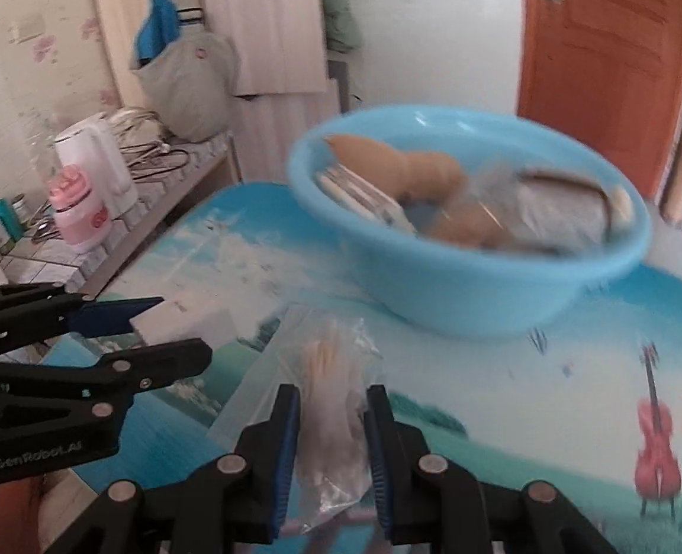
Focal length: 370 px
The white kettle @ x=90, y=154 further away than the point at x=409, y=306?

yes

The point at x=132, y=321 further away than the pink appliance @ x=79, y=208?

no

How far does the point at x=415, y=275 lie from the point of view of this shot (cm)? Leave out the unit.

18.0

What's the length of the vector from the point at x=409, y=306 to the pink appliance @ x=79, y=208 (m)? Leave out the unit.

0.604

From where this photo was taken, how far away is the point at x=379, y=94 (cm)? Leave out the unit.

149.9

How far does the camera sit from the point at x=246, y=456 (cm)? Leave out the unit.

7.7

